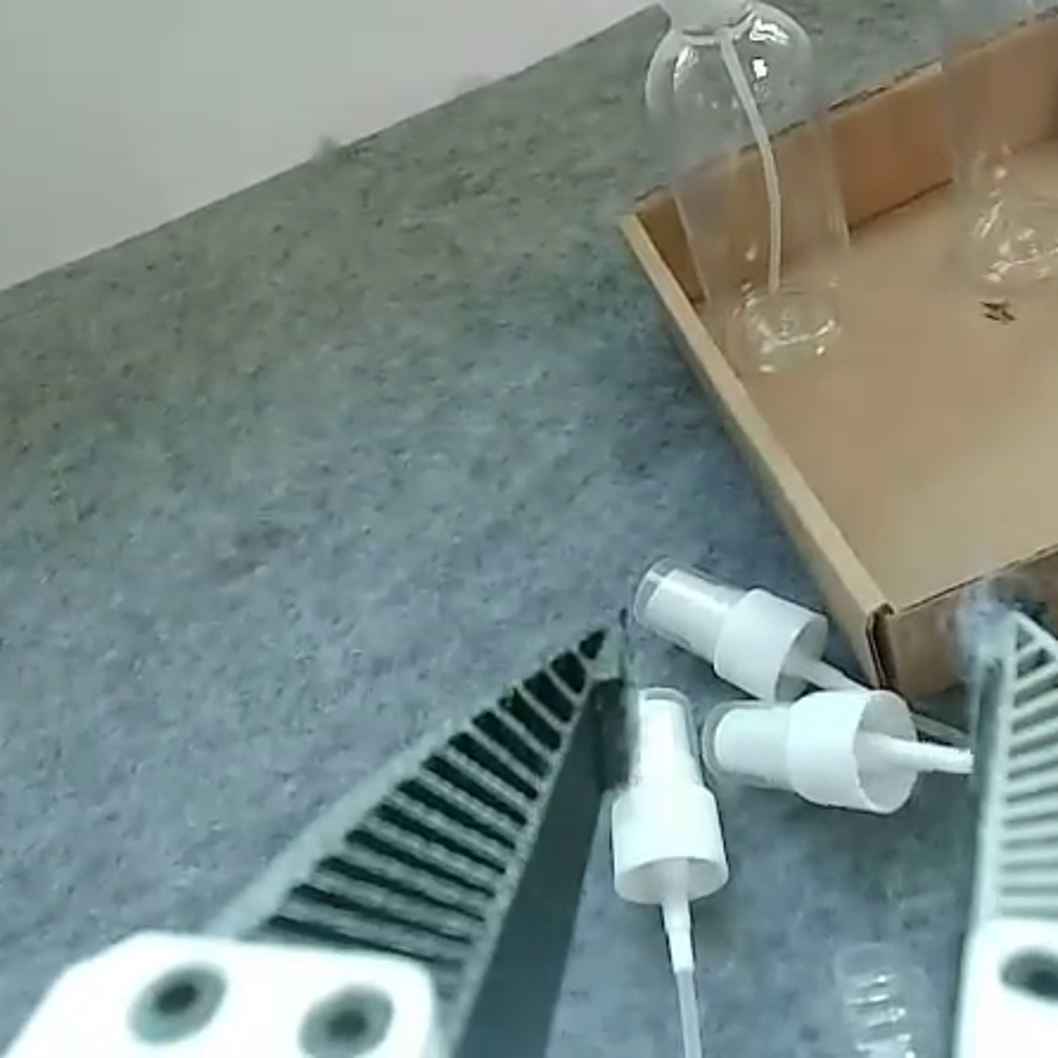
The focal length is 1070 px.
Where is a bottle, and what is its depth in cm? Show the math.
Location: (734, 67)
Edges: (664, 154), (822, 122)
Span in the image = √((822 - 664)² + (154 - 122)²) = 161 px
Real span ≈ 3.8 cm
Distance = focal length × real span / span in the image = 1070 × 3.8 / 161 = 25.3 cm
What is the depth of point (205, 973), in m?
0.076
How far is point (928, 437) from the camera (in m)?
0.274
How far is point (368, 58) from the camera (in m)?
0.428
